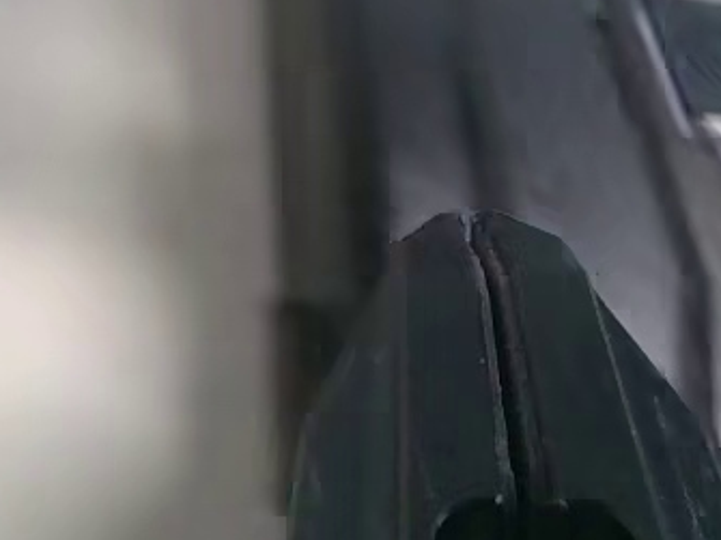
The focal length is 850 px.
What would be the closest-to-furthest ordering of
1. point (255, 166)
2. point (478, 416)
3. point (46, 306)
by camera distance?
point (478, 416)
point (46, 306)
point (255, 166)

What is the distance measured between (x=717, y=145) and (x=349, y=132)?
0.070 meters

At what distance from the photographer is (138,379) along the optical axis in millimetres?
116

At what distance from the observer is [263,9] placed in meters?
0.155

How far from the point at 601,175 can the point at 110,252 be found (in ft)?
0.246

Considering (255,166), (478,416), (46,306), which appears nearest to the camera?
(478,416)

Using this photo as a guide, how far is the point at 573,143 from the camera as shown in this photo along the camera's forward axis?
0.134 m

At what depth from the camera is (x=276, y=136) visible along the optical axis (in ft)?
0.465

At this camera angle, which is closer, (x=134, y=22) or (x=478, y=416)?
(x=478, y=416)

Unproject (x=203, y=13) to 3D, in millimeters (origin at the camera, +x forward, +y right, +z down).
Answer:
(149, -28, -46)

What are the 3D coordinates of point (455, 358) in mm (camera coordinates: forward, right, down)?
(67, 7, 7)

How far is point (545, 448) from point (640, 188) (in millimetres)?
84

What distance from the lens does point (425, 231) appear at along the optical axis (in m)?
0.083

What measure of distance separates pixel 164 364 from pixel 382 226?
35 millimetres

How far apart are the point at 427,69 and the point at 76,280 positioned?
0.061 metres

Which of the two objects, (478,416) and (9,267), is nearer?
(478,416)

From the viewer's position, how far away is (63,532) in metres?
0.106

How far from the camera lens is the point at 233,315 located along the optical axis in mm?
125

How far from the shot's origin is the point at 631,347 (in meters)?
0.069

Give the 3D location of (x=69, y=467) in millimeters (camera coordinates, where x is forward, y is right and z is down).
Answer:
(109, -36, 24)

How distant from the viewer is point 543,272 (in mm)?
75

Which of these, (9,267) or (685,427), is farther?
(9,267)

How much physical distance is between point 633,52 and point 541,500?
0.115 meters
